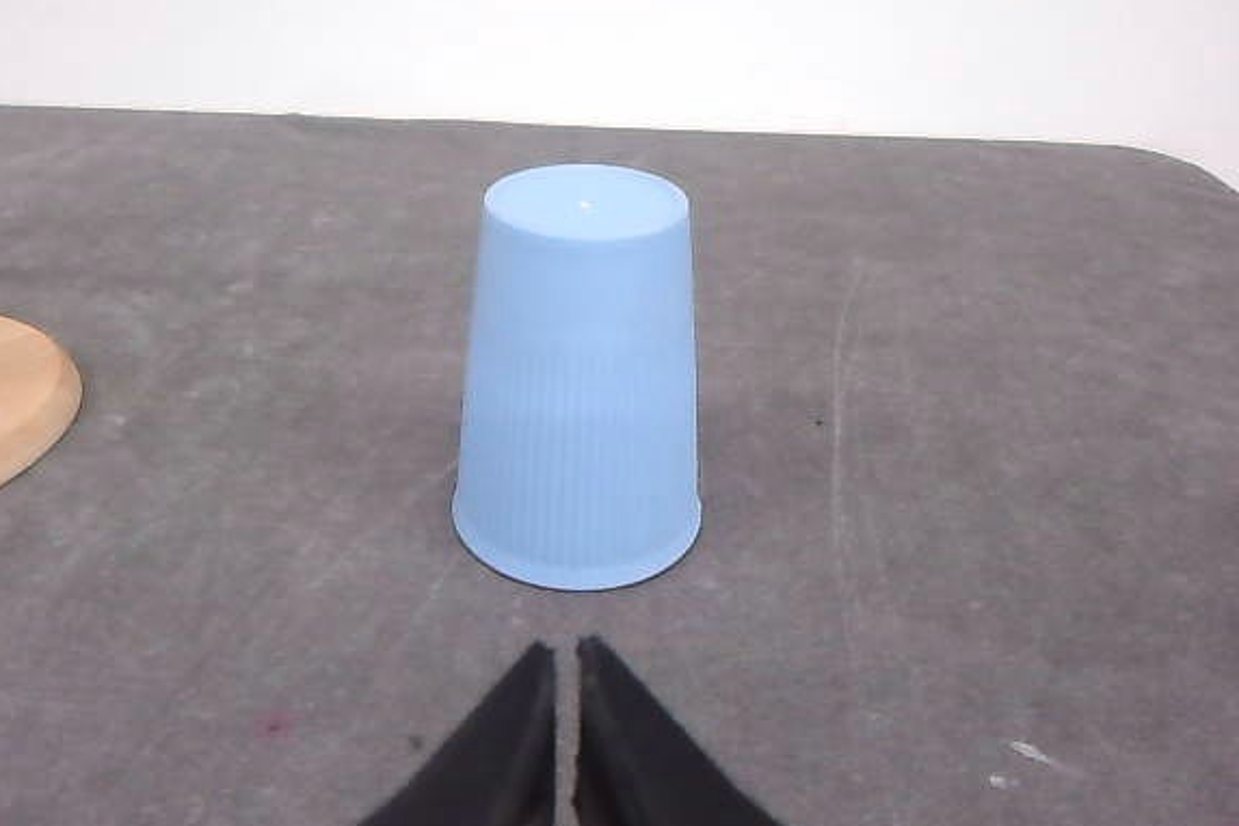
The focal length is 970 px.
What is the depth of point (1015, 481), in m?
0.349
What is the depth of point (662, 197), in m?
0.271
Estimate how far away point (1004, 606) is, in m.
0.295
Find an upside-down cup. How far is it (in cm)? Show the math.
Pixel: (580, 377)
Edge pixels: (577, 165), (577, 591)
Apparent size = 591 − 165 = 426 px
True size ≈ 12.6 cm
Distance from the camera = focal length × true size ÷ apparent size = 970 × 12.6 ÷ 426 = 28.7 cm
